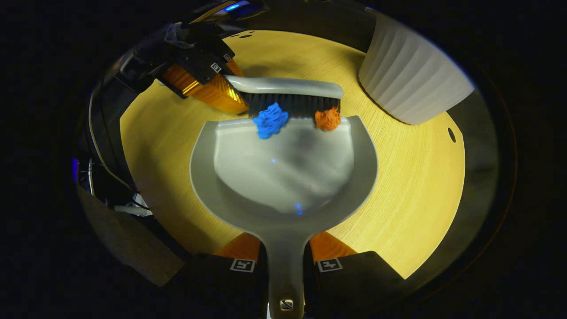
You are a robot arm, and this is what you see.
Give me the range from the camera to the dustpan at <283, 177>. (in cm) In camera coordinates, the dustpan at <283, 177> has a depth of 16.9 cm.
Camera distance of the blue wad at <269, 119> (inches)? The depth of the blue wad at <269, 119> is 6.6 in.
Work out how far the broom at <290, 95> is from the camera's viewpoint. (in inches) Looking through the camera, the broom at <290, 95> is about 6.2 in away.
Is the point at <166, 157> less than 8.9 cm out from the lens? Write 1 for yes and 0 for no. 0
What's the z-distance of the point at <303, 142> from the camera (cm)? The camera is separated from the point at <303, 142> by 17.8 cm.
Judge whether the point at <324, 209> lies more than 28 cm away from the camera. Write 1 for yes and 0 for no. 0
